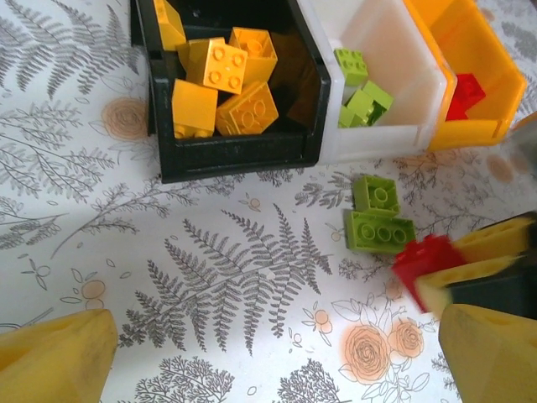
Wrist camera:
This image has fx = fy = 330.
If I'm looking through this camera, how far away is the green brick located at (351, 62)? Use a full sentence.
The distance between the camera and the green brick located at (351, 62) comes out to 33.1 cm.

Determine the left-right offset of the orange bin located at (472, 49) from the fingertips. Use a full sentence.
The lateral offset of the orange bin located at (472, 49) from the gripper fingertips is 22.4 cm to the right.

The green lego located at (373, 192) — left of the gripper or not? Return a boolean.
False

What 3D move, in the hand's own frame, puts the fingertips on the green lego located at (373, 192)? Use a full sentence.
The fingertips will meet the green lego located at (373, 192) after a gripper-frame move of 8.5 cm to the right, 4.3 cm down and 18.6 cm forward.

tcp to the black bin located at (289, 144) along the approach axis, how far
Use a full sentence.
Moving straight along its axis, the tool tip reaches the level of the black bin located at (289, 144) after 16.6 cm.

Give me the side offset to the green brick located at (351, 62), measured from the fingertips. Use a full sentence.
Lining my fingers up with the green brick located at (351, 62) takes a sideways move of 7.8 cm to the right.

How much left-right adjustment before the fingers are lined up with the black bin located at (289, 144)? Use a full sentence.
With respect to the gripper tips, the lateral displacement of the black bin located at (289, 144) is 1.1 cm to the right.

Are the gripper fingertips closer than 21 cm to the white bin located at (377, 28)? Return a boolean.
False

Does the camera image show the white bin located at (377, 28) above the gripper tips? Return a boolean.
True.

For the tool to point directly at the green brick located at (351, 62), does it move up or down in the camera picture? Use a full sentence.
To point right at the green brick located at (351, 62), the image-frame shift for the gripper is up.

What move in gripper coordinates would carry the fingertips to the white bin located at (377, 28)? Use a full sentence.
In the end effector's own frame, reaching the white bin located at (377, 28) takes a move of 10.5 cm to the right, 8.6 cm up and 30.4 cm forward.

